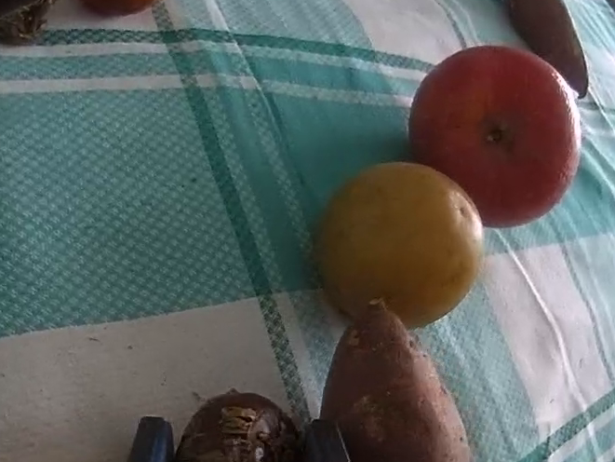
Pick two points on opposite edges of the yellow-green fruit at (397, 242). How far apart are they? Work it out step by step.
Physical span: about 4.8 cm
Edges: (315, 229), (484, 256)
Span in pixels = sqrt((484 - 315)^2 + (256 - 229)^2) = 171 px
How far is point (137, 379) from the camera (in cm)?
13.4
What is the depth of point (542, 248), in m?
0.234
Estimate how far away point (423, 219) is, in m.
0.140
